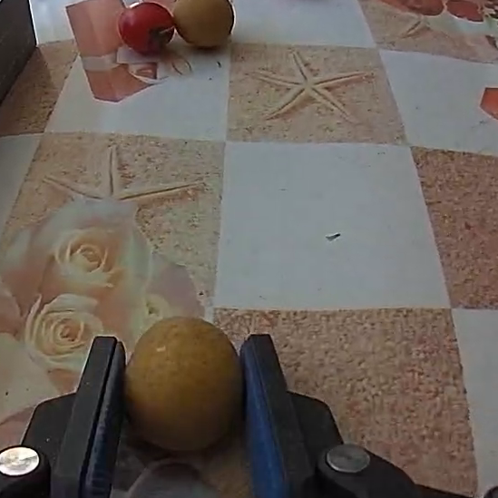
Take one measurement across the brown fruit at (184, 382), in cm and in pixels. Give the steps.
True size ≈ 2.8 cm
Endpoints: (184, 317), (184, 454)
Size in pixels = 454 - 317 = 137 px
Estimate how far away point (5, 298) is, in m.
0.143
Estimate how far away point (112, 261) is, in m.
0.151
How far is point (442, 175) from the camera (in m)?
0.169
